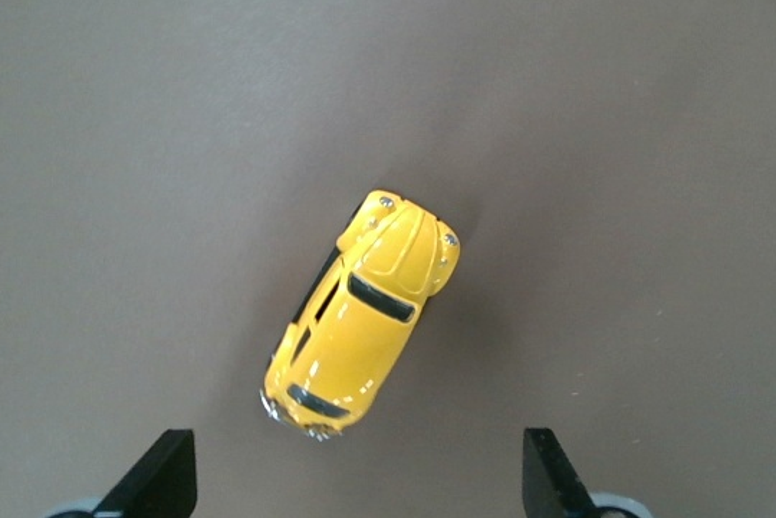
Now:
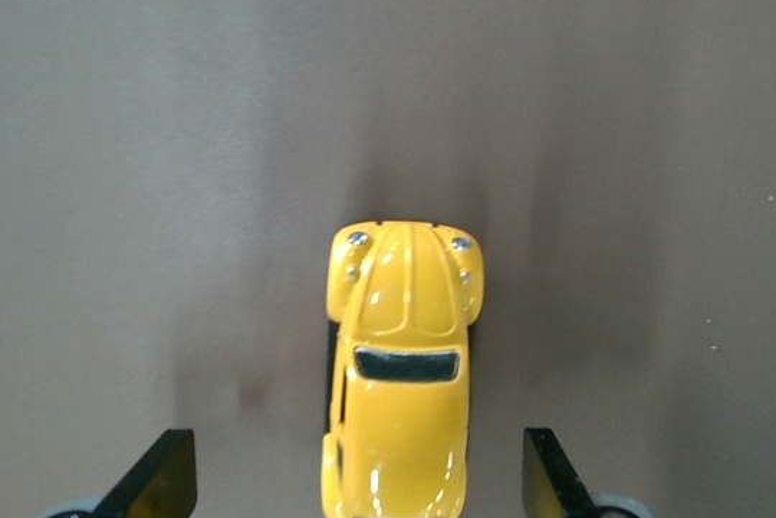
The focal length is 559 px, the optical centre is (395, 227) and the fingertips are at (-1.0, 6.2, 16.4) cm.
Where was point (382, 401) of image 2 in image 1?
[354, 314]
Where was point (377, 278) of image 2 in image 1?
[387, 234]
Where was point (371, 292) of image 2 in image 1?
[379, 242]
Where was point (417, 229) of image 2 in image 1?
[426, 216]
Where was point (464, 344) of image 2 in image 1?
[421, 305]
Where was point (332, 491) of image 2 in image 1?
[280, 363]
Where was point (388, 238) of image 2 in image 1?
[406, 212]
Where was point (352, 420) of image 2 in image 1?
[326, 319]
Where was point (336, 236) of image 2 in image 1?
[372, 193]
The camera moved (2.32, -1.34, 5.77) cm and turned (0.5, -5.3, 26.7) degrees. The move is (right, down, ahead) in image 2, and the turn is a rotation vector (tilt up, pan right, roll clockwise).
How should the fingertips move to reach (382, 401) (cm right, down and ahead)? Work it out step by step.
Same point in image 1: (354, 314)
Lens distortion: small
With the camera's turn undone = (354, 314) rotated by (-0.5, 5.3, -26.7) degrees = (449, 316)
Disparity in y = 316 - 401 = -85 px
Pixels from centre = 316 - 227 = 89 px
Depth = (focal length * move down - pixels from centre * move ahead) / disparity = (559 * (-1.34) - 89 * 5.77) / (-85) = (-749.06 - 513.53) / (-85) = -1262.59 / (-85) = 14.9 cm
Right of the camera = (x - centre x) * depth / focal length = (382 - 395) * 14.9 / 559 = -0.3 cm
Down from the camera = (y - centre y) * depth / focal length = (401 - 227) * 14.9 / 559 = 4.6 cm
From the fingertips = (right, down, depth) - fingertips = (-0.3, 4.6, 14.9) - (-1.0, 6.2, 16.4) = (0.7, -1.6, -1.5) cm
Between the fingers? maybe
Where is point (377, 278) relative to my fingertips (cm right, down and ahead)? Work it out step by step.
Same point in image 1: (387, 234)
Lens distortion: small
With the camera's turn undone = (387, 234) rotated by (-0.5, 5.3, -26.7) degrees = (442, 230)
Disparity in x = 442 - 377 = 65 px
Pixels from centre = 442 - 395 = 47 px
Depth = (focal length * move right - pixels from centre * move ahead) / disparity = (559 * 2.32 - 47 * 5.77) / 65 = (1296.88 - 271.19) / 65 = 1025.69 / 65 = 15.8 cm
Right of the camera = (x - centre x) * depth / focal length = (377 - 395) * 15.8 / 559 = -0.5 cm
Down from the camera = (y - centre y) * depth / focal length = (278 - 227) * 15.8 / 559 = 1.4 cm
From the fingertips = (right, down, depth) - fingertips = (-0.5, 1.4, 15.8) - (-1.0, 6.2, 16.4) = (0.5, -4.8, -0.6) cm
Between the fingers? no
